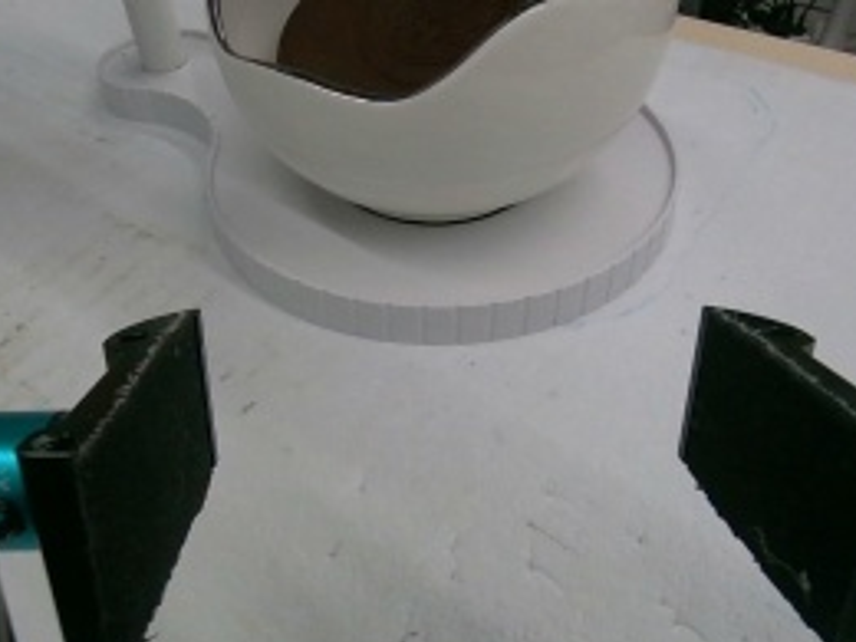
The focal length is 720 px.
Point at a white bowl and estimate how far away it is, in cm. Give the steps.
Position in the image: (442, 156)
Edge pixels: (241, 110), (637, 110)
Size in the image = 637 - 241 = 396 px
True size ≈ 10.9 cm
Depth = focal length × true size / size in the image = 720 × 10.9 / 396 = 19.8 cm
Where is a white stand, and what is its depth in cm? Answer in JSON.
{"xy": [495, 278], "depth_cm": 21.1}
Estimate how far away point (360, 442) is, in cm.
18.9
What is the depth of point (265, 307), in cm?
22.6
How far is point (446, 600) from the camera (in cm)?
16.0
